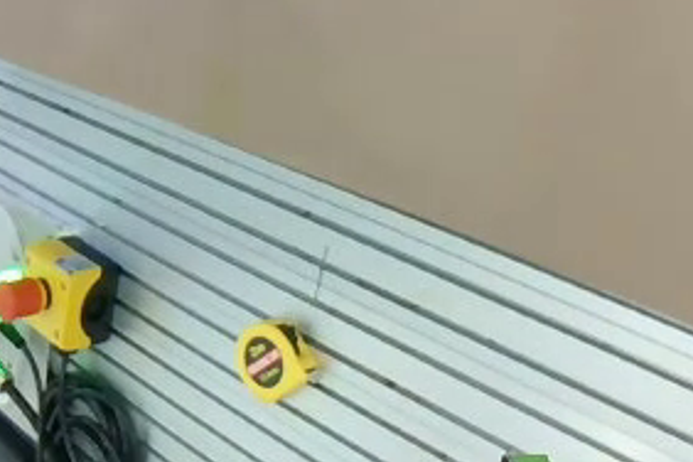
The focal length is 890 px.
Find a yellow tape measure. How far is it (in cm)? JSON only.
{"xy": [278, 360], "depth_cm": 65.5}
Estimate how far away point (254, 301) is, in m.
0.690
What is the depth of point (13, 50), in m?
0.629
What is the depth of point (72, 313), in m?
0.773
